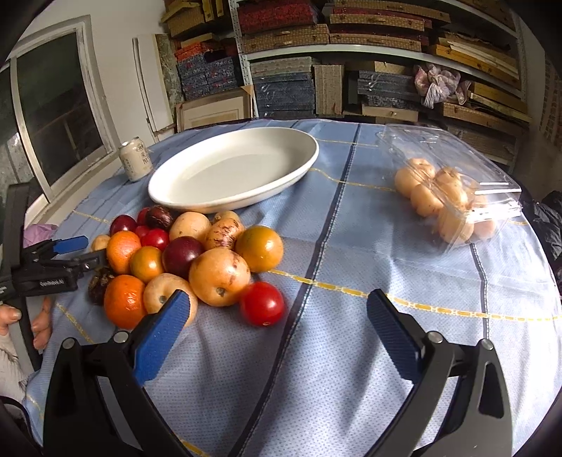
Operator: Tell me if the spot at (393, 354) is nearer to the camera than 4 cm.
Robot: no
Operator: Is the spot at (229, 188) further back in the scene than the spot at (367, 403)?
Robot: yes
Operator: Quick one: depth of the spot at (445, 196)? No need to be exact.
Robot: about 18 cm
